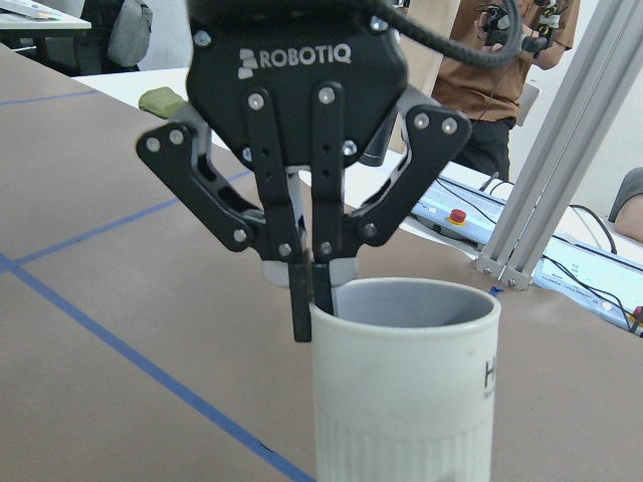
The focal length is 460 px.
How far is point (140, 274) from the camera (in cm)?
46.6
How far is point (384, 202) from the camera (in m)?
0.178
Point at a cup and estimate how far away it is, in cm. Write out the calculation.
Location: (405, 355)
Edge pixels: (313, 380), (494, 380)
Size in pixels = 494 - 313 = 181 px
True size: about 6.2 cm
Distance = focal length * true size / size in pixels = 460 * 6.2 / 181 = 15.8 cm
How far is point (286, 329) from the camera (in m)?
0.441
